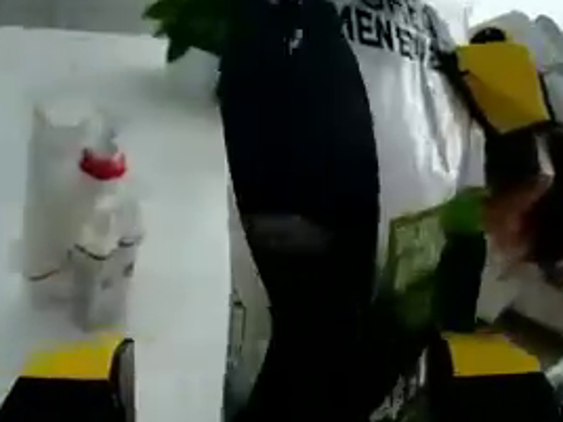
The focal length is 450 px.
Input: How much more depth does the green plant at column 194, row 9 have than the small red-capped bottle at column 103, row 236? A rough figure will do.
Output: The distance from the camera to the green plant at column 194, row 9 exceeds that to the small red-capped bottle at column 103, row 236 by 25in.
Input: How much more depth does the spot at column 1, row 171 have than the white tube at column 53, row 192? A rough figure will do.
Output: The distance from the camera to the spot at column 1, row 171 exceeds that to the white tube at column 53, row 192 by 7in.
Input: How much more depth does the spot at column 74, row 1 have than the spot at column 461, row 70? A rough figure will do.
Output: The distance from the camera to the spot at column 74, row 1 exceeds that to the spot at column 461, row 70 by 95in.
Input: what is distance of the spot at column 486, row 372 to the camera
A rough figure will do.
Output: The spot at column 486, row 372 lies at roughly 3in from the camera.
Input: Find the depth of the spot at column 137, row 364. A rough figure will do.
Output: The spot at column 137, row 364 has a depth from the camera of 13in.
